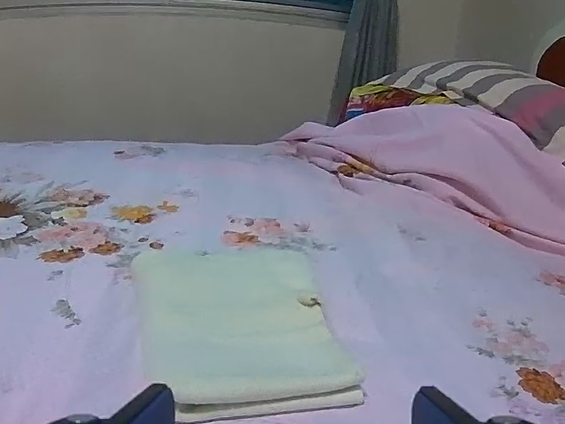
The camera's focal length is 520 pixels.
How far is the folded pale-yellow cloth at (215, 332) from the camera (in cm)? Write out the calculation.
Real size ~ 18.4 cm
Edges: (140, 340), (326, 322)
Size in the image = sqrt((326 - 140)**2 + (340 - 322)**2) = 187 px
Depth = focal length * real size / size in the image = 520 * 18.4 / 187 = 51.2 cm
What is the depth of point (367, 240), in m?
0.803
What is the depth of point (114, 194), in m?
0.892
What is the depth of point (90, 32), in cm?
177.6
